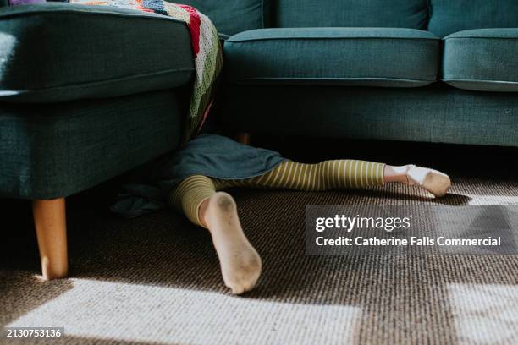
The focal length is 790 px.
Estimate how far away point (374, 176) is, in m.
2.050
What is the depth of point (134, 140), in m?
1.805
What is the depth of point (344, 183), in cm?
208.4
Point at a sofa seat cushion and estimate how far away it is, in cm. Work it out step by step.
Location: (333, 57)
Opposite edges: (226, 57), (438, 57)
Size in pixels = 438 − 226 = 212 px
Actual size ≈ 58.1 cm
Distance = focal length × actual size ÷ size in pixels = 790 × 58.1 ÷ 212 = 216.5 cm
